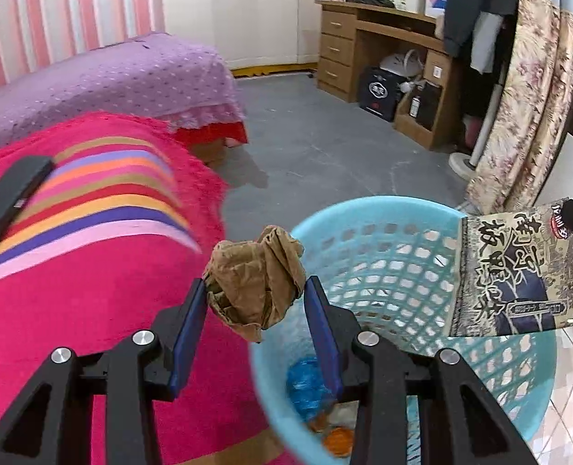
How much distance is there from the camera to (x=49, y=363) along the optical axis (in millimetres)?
50

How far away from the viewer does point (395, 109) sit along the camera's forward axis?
1.582 metres

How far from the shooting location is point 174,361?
67 mm

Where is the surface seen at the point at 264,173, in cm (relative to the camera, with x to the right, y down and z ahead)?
(-8.9, -24.3, 115.0)

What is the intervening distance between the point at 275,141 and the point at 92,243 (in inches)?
50.06

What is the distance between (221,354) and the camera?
0.503 ft

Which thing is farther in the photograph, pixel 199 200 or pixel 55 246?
pixel 199 200

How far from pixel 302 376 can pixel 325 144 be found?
1.240 m

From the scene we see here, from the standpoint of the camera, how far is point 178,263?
199 millimetres

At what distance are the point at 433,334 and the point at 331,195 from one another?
32.38 inches

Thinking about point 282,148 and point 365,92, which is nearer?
point 282,148

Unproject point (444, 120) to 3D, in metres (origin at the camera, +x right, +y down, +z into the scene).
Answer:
(0.892, -0.594, 1.308)

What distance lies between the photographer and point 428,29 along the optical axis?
1.123m

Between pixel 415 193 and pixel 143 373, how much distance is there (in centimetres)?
123.2

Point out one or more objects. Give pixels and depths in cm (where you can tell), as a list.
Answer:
- black case [5, 206]
- pink striped blanket [48, 268]: 15.5 cm
- crumpled brown paper ball [254, 279]: 10.9 cm
- light blue plastic basket [406, 254]: 28.1 cm

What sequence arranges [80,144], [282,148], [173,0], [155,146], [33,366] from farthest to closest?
[173,0] → [282,148] → [155,146] → [80,144] → [33,366]

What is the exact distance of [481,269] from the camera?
0.170 m

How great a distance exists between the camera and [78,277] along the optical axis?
0.155 meters
